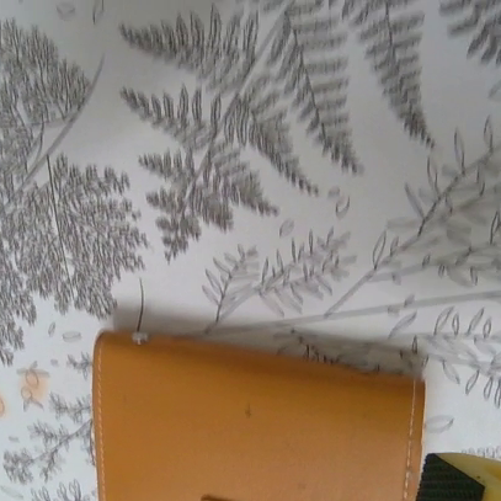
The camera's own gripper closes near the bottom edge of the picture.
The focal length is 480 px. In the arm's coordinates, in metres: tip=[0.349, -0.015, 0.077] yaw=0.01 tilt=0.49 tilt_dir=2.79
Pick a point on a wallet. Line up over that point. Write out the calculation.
Wallet: at (260, 468)
Going straight down, the gripper lands at: (278, 373)
Offset right in the image: about -0.003 m
Offset up in the image: about -0.030 m
Image right, in the arm's axes = (cos(yaw), sin(yaw)) = (cos(0.01), sin(0.01)) = (1.000, 0.010)
Image up, in the arm's axes = (-sin(yaw), cos(yaw)) = (-0.010, 1.000)
Move = offset right * image right + offset up * image up = -0.003 * (1.000, 0.010) + (-0.030) * (-0.010, 1.000) = (-0.003, -0.030) m
New position = tip + move = (0.349, -0.015) + (-0.003, -0.030) = (0.346, -0.045) m
Distance to move = sqrt((-0.003)^2 + (-0.030)^2) = 0.030 m
Lined up to begin with (within 0.02 m)? 0.030 >= 0.02, so no
